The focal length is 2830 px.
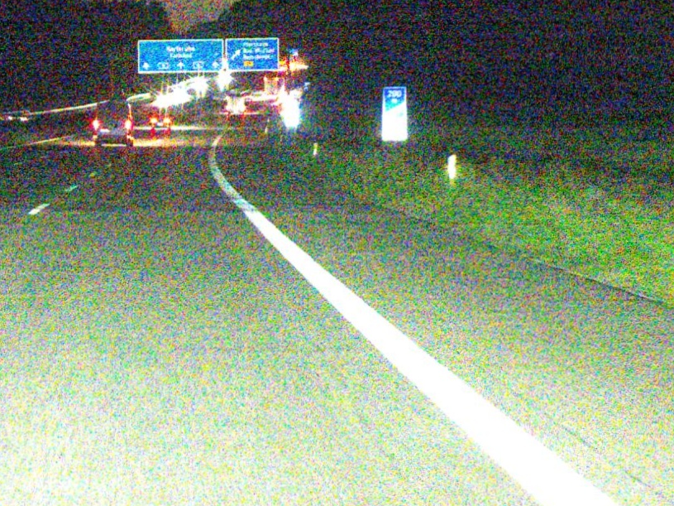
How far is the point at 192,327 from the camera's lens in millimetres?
22758

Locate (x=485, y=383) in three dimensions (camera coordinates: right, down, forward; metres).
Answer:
(0.93, 0.81, 17.92)

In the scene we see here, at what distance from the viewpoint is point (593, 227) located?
122 ft

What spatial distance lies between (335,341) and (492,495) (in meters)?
8.99

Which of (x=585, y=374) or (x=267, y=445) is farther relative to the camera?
(x=585, y=374)

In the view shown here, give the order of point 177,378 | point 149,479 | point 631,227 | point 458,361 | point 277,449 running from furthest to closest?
point 631,227
point 458,361
point 177,378
point 277,449
point 149,479

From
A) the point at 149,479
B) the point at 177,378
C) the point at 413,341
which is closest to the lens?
the point at 149,479

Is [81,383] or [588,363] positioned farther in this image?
[588,363]

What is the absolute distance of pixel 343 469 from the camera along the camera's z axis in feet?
44.5

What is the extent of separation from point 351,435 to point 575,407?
220cm

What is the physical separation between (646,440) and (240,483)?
293 cm

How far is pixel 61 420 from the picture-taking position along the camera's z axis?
15.2 meters

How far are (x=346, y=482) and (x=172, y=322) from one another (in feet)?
34.8

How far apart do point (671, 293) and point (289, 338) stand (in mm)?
6669

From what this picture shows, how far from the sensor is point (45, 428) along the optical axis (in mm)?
14740

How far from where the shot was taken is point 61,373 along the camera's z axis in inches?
714

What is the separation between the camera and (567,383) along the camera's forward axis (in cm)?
1797

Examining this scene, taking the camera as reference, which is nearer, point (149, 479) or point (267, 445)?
point (149, 479)

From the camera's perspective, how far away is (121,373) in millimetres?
18219

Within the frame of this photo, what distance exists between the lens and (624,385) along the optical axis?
18009mm

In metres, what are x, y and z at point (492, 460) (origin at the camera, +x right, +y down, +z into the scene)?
(0.75, 0.99, 13.82)

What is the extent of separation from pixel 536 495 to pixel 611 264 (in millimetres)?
20491

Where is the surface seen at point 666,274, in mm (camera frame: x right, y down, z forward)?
(3380, 218, 29452)
